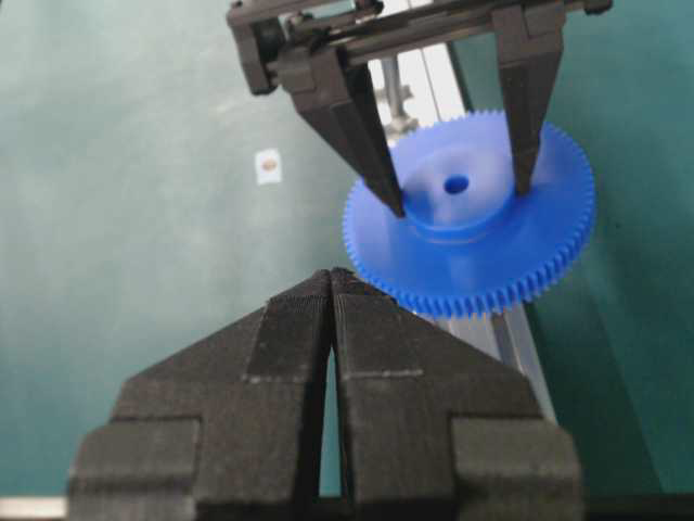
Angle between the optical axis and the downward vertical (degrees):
34°
